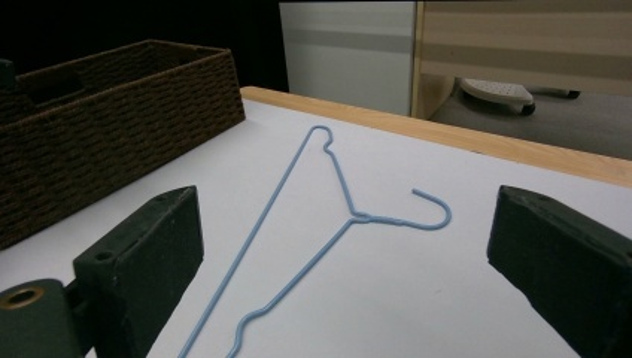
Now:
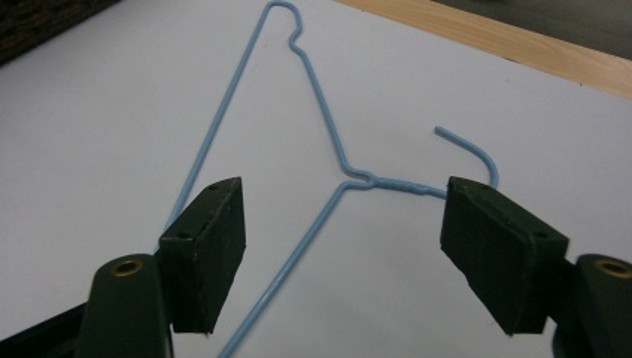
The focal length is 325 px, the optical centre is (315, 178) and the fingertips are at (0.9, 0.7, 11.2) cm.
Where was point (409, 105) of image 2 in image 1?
[397, 178]
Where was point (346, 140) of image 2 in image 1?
[355, 198]
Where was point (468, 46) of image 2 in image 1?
[443, 145]
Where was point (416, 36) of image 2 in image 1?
[408, 140]
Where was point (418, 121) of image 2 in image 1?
[402, 187]
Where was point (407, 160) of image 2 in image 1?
[392, 207]
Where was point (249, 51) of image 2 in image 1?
[299, 154]
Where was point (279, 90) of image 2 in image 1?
[315, 173]
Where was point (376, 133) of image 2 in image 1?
[374, 193]
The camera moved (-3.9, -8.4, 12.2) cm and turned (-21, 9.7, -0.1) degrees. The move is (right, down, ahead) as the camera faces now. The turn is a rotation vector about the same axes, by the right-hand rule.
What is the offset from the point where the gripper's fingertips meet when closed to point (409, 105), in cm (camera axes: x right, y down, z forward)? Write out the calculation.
Match in image 1: (397, 178)
Lens distortion: small
Corrected for the turn = (397, 178) rotated by (21, -9.7, 0.1) degrees = (344, 55)
Shift in x = 344 - 409 = -65 px
Pixels from centre = 344 - 315 = 29 px
Depth = (focal length × move right - pixels from centre × move ahead) / shift = (325 × (-3.9) - 29 × 12.2) / (-65) = (-1267.5 - 353.8) / (-65) = -1621.3 / (-65) = 24.9 cm
Right of the camera = (x - centre x) × depth / focal length = (409 - 315) × 24.9 / 325 = 7.2 cm
Down from the camera = (y - centre y) × depth / focal length = (105 - 178) × 24.9 / 325 = -5.6 cm
From the fingertips = (right, down, depth) - fingertips = (7.2, -5.6, 24.9) - (0.9, 0.7, 11.2) = (6.3, -6.3, 13.7) cm
If I closed now, would that point be between the fingertips? no
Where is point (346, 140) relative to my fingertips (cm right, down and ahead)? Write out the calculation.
Match in image 1: (355, 198)
Lens distortion: small
Corrected for the turn = (355, 198) rotated by (21, -9.7, 0.1) degrees = (300, 76)
Shift in y = 76 - 140 = -64 px
Pixels from centre = 76 - 178 = -102 px
Depth = (focal length × move down - pixels from centre × move ahead) / shift = (325 × (-8.4) - (-102) × 12.2) / (-64) = (-2730 - (-1244.4)) / (-64) = -1485.6 / (-64) = 23.2 cm
Right of the camera = (x - centre x) × depth / focal length = (346 - 315) × 23.2 / 325 = 2.2 cm
Down from the camera = (y - centre y) × depth / focal length = (140 - 178) × 23.2 / 325 = -2.7 cm
From the fingertips = (right, down, depth) - fingertips = (2.2, -2.7, 23.2) - (0.9, 0.7, 11.2) = (1.3, -3.4, 12.0) cm
If I closed now, would that point be between the fingertips? no
